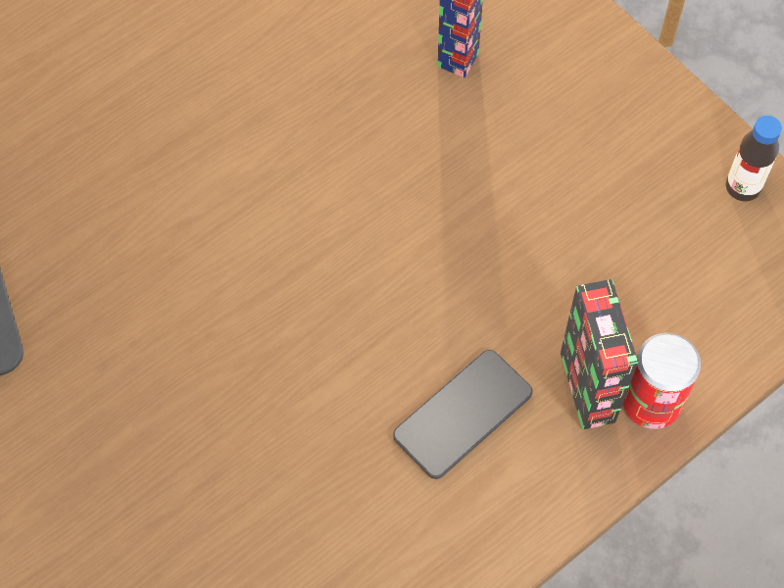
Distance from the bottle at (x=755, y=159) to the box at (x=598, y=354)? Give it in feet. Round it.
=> Around 1 foot, point to point.
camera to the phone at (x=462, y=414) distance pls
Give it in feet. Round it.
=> About 5 feet.
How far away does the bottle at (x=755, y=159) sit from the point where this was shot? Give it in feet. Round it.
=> It's roughly 5 feet from the lens.
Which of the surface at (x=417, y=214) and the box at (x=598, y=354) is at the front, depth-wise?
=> The nearer one is the box at (x=598, y=354).
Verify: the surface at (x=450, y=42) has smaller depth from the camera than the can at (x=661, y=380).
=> no
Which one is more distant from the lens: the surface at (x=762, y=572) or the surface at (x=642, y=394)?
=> The surface at (x=762, y=572) is deeper.
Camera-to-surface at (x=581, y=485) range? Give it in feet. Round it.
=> About 5 feet.
